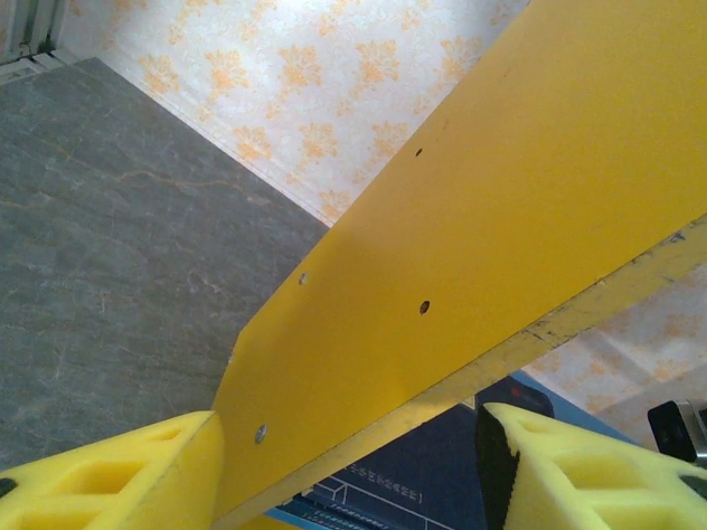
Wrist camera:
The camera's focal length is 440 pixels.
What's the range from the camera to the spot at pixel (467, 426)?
27.8 centimeters
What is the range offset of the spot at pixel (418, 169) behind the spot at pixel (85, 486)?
17.3 centimeters
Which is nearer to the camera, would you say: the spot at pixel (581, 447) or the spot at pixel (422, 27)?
The spot at pixel (581, 447)
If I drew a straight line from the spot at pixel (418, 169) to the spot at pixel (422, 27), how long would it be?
31.9 centimeters
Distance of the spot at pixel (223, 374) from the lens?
40.2 centimeters
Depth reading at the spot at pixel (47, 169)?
41.7 centimeters
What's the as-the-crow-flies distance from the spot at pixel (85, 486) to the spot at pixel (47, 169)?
44.9 centimeters
